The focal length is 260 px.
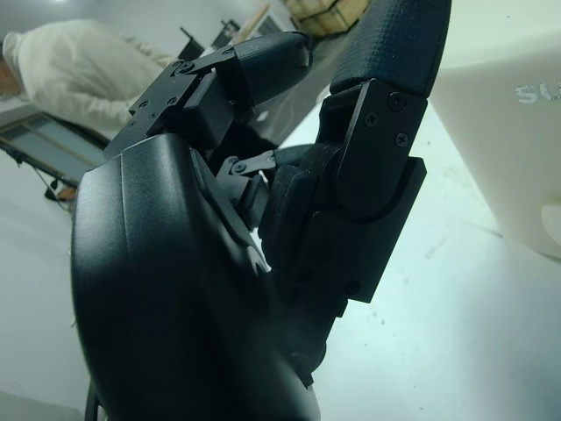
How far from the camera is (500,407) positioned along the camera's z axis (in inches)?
5.89

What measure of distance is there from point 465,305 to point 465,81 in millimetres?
169

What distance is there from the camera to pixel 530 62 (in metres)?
0.077

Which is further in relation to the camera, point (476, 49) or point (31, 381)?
point (31, 381)

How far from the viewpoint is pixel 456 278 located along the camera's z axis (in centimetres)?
20.5

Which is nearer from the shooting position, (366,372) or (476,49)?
(476,49)

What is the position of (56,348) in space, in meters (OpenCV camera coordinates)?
(-1.520, 1.014, 1.785)

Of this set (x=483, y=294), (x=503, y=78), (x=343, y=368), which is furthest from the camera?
(x=343, y=368)

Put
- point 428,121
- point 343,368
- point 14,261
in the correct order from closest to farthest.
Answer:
point 343,368, point 428,121, point 14,261

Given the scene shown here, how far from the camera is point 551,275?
0.163 m

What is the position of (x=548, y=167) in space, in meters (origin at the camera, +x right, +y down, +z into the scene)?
(0.109, -0.015, 0.101)

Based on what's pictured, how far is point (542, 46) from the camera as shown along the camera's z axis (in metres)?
0.073

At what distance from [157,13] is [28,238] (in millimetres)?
2779

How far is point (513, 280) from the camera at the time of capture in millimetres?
178

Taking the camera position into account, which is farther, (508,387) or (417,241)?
(417,241)

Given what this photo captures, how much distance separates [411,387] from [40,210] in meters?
3.362

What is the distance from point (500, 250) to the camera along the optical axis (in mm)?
193

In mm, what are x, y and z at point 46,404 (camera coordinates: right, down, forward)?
(-1382, 1224, 1516)

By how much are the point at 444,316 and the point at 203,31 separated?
381.6 centimetres

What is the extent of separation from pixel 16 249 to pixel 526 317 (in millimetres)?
3041

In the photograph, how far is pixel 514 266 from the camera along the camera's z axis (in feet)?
0.594

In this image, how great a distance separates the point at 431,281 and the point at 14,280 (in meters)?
2.777

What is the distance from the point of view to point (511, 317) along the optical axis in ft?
0.552
